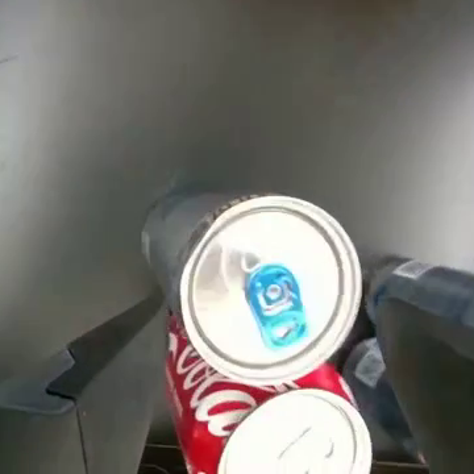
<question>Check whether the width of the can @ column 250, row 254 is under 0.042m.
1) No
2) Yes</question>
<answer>1</answer>
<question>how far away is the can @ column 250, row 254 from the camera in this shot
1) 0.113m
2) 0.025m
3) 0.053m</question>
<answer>1</answer>
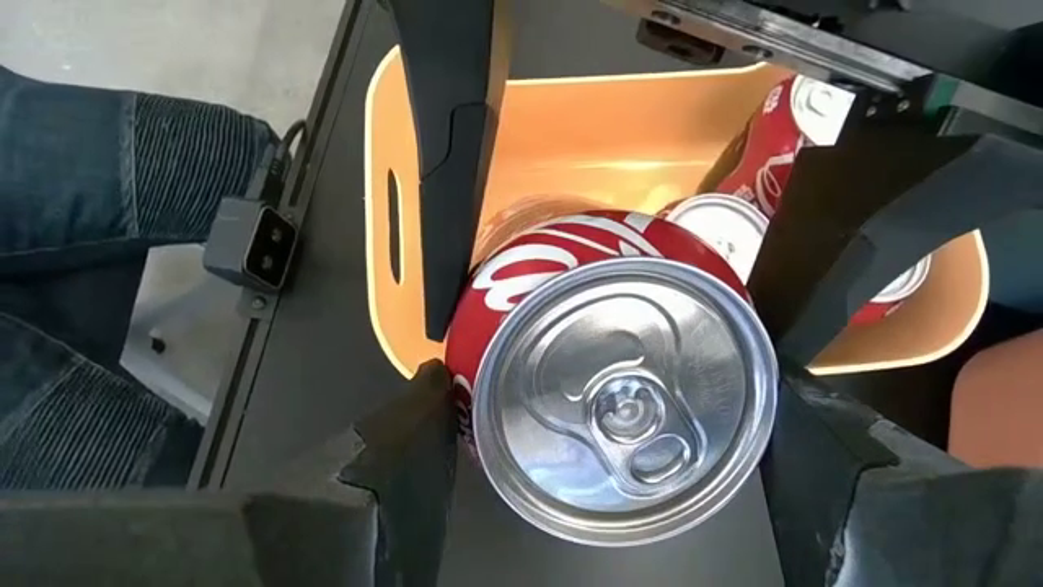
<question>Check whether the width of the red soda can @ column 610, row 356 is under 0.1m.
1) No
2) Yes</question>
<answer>2</answer>
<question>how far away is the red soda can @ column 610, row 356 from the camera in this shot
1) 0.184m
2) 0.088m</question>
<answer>2</answer>
